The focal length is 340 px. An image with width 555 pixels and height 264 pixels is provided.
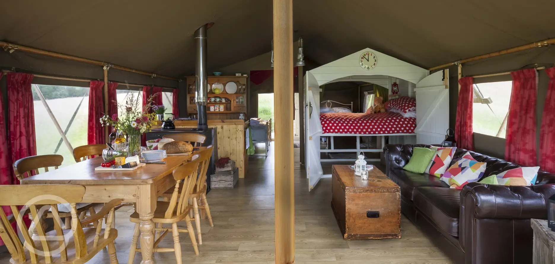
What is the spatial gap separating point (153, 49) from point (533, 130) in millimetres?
4806

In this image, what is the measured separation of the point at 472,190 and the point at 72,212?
232cm

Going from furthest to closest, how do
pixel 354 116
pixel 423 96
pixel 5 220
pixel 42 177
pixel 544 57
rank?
pixel 354 116
pixel 423 96
pixel 544 57
pixel 42 177
pixel 5 220

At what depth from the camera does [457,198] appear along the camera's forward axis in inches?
107

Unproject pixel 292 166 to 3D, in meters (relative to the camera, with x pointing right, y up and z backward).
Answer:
(0.08, -0.18, -1.76)

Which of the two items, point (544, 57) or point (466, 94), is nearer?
point (544, 57)

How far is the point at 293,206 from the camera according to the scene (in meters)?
1.83

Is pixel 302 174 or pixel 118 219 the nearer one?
pixel 118 219

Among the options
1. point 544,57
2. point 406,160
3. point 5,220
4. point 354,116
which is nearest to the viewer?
point 5,220

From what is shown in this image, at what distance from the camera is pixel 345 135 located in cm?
584

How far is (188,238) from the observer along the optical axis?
10.0 feet

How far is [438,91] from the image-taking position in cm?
466

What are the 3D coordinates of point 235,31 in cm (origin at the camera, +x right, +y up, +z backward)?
(-77, 183, -611)

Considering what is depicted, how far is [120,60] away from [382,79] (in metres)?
5.17

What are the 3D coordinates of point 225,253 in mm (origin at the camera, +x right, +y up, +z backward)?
(-426, -989, -2732)

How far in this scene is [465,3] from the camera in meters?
2.98

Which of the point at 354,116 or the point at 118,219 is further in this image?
the point at 354,116

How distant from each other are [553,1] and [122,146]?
3.33 meters

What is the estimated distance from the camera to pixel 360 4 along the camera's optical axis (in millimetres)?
4242

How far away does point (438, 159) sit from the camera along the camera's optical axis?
3.76 m

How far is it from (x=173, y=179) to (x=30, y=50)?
1.92 meters

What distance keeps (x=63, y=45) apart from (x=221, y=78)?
501 cm

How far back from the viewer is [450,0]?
10.0 ft
